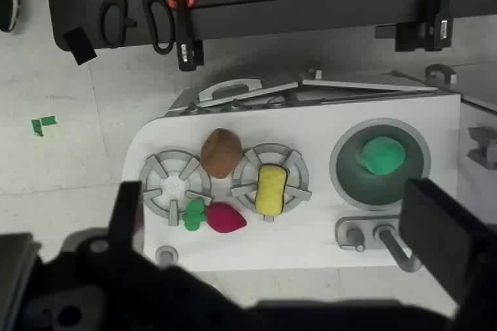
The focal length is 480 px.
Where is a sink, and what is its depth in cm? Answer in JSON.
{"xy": [379, 200], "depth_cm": 81.8}
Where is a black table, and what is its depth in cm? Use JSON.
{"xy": [280, 21], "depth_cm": 67.4}
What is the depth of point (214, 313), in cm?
8.6
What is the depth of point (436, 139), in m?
0.786
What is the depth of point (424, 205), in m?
0.147
